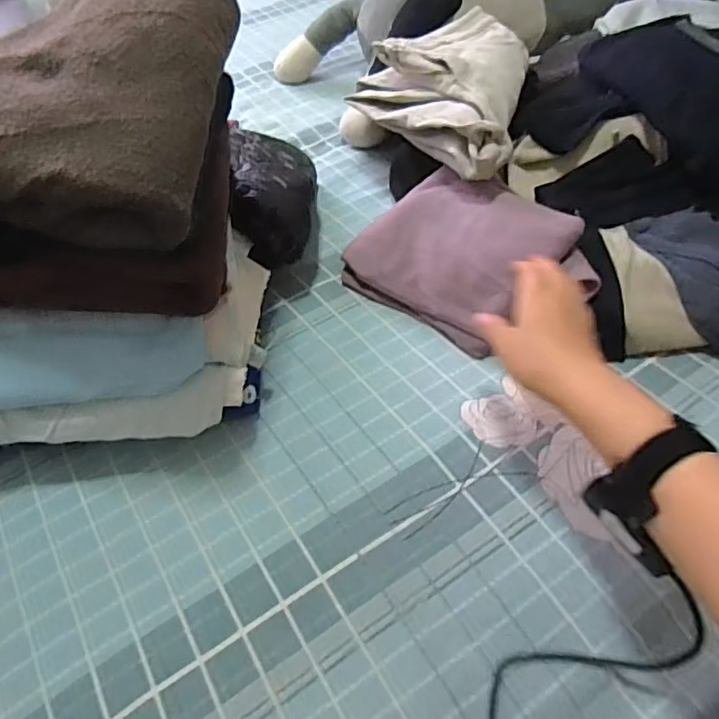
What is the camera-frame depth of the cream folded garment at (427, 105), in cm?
75.0
